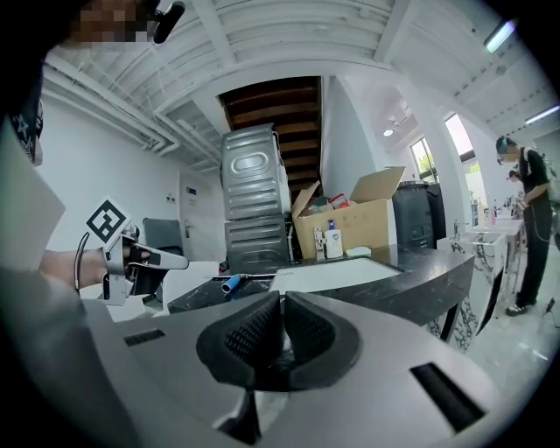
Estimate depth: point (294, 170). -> Around 242.5 centimeters
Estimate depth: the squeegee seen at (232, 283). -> Around 39.7 centimeters
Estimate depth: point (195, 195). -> Around 263.4 centimeters
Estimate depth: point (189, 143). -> Around 184.6 centimeters
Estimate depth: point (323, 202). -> Around 151.5 centimeters
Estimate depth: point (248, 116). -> Around 152.5 centimeters
